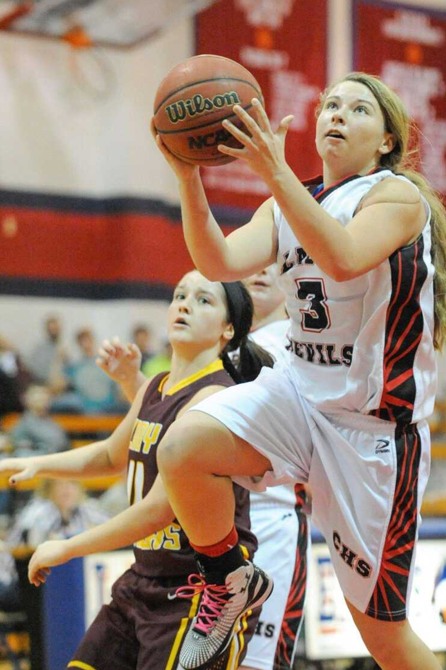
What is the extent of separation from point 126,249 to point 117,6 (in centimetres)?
453

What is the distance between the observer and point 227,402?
536 cm

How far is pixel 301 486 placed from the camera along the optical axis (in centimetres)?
717

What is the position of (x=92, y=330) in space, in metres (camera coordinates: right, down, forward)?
(-1.73, -0.06, 25.23)

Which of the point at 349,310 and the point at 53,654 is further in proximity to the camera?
the point at 53,654

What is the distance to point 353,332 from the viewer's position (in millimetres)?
5474

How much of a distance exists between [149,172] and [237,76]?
20.1 meters

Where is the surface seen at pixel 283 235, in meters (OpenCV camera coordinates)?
(0.19, -0.30, 5.79)

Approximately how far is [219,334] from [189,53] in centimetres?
1912

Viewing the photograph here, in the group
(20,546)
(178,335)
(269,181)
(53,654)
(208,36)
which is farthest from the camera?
(208,36)

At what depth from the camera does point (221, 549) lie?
17.6ft

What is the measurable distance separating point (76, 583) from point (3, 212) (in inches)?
566

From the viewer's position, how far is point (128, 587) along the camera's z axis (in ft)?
19.5

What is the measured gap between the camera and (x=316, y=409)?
18.2 feet

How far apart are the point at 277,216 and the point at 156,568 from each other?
1.15m

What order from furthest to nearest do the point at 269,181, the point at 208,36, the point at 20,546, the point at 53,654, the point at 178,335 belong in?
the point at 208,36
the point at 20,546
the point at 53,654
the point at 178,335
the point at 269,181

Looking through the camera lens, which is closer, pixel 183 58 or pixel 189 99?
pixel 189 99

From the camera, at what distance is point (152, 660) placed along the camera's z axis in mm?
5573

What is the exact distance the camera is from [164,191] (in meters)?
25.5

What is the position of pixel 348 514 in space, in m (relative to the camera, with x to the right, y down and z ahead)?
(0.36, 0.51, 5.41)

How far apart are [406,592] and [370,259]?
101 centimetres

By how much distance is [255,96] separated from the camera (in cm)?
526

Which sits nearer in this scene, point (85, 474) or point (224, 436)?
point (224, 436)
